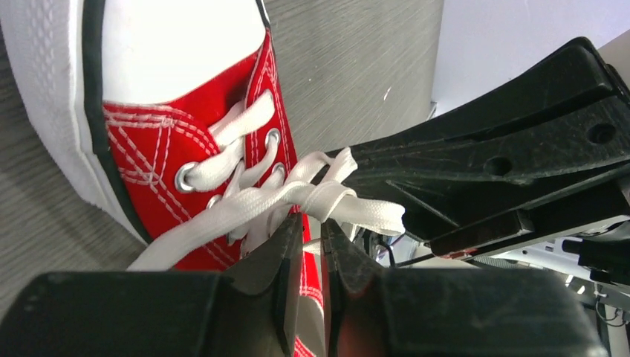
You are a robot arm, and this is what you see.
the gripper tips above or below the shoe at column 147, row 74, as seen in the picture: Below.
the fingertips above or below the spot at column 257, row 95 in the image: Below.
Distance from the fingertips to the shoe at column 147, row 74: 9.1 cm.
